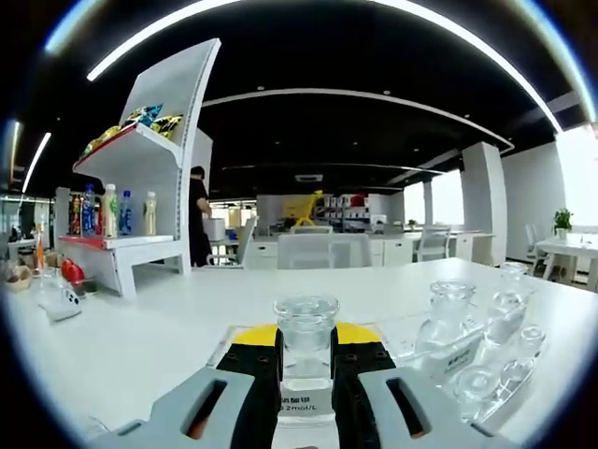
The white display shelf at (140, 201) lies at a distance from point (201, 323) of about 687 mm.
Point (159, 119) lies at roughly 561 mm from the camera.
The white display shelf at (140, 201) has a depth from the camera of 652 mm.
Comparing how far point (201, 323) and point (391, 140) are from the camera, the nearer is point (201, 323).
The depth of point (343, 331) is 91 mm.
